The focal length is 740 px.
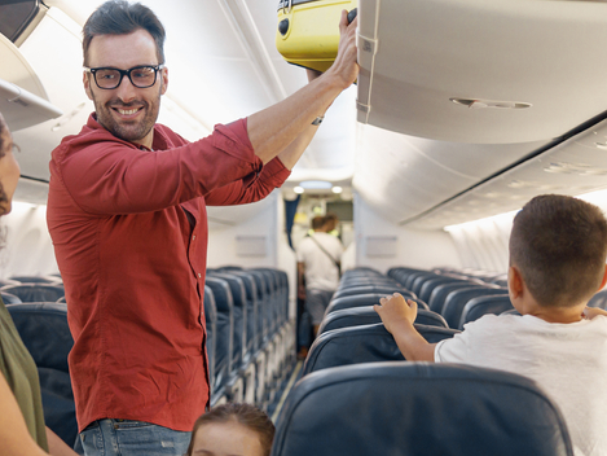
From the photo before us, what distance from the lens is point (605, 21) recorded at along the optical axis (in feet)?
7.67

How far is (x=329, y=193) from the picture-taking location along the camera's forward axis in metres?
20.1

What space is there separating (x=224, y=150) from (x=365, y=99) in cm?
224

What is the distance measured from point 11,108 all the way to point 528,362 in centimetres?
383

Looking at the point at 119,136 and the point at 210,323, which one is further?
the point at 210,323

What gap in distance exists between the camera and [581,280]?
2.02m

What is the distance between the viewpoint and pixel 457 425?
1362 mm

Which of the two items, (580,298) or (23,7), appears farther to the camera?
(23,7)

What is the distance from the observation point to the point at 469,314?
13.4 ft

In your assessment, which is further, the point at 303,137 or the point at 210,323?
the point at 210,323

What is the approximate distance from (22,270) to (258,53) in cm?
706

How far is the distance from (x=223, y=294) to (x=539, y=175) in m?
3.06

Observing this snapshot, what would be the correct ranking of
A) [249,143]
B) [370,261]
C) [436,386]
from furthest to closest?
[370,261]
[249,143]
[436,386]

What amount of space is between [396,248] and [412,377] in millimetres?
15551

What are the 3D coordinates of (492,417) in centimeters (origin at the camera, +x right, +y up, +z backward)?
(35, -35, -136)

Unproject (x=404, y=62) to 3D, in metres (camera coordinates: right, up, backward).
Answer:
(0.39, 0.64, -2.95)

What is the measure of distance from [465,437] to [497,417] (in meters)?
0.07

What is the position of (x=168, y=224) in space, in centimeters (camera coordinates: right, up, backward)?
(-36, 1, -196)

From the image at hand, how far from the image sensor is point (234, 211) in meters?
12.8

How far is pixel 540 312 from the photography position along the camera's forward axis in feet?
6.89

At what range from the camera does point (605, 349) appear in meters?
1.90

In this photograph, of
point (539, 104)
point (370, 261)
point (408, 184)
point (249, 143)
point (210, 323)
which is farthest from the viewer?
point (370, 261)

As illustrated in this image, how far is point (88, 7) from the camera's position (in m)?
4.95
